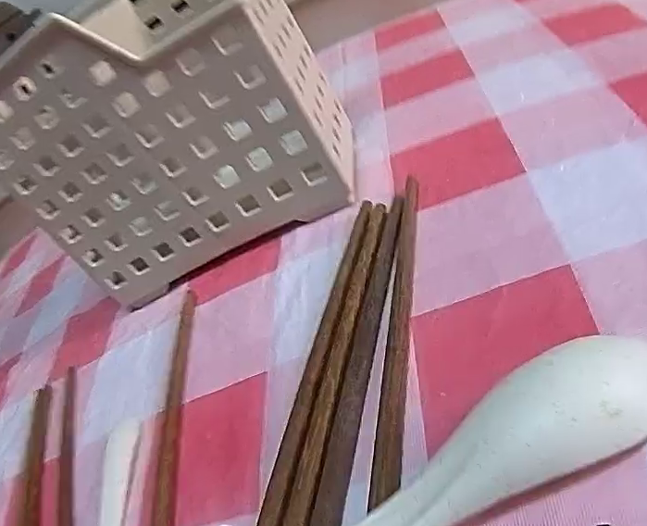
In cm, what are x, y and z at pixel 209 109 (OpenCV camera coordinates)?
(-4.8, -6.5, 23.1)

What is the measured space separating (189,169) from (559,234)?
156 millimetres

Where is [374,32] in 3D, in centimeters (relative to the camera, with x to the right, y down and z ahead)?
(3.7, -20.1, 46.6)

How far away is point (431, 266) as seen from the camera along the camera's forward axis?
20.5cm

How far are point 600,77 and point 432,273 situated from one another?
0.148 metres

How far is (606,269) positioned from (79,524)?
0.731ft

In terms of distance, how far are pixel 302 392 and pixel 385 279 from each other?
52mm

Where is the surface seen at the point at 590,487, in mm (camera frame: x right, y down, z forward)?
(64, 52, 118)

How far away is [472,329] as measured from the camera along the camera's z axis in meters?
0.174

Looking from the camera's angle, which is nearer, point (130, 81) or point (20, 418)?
point (130, 81)

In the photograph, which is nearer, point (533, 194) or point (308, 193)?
point (533, 194)

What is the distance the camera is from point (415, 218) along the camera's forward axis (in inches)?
9.03

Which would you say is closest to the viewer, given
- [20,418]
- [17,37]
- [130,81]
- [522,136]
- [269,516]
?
[269,516]

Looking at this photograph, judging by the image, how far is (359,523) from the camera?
5.12 inches

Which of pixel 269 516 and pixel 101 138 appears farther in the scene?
pixel 101 138

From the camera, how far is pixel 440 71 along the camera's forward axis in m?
0.337

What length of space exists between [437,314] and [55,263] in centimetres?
38.6

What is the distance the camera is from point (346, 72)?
415mm

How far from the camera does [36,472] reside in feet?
0.803

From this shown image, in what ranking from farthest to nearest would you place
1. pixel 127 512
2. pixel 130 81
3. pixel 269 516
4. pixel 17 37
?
1. pixel 17 37
2. pixel 130 81
3. pixel 127 512
4. pixel 269 516

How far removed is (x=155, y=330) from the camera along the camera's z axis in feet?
0.908

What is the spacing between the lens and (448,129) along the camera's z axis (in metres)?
0.277

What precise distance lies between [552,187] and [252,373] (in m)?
0.134
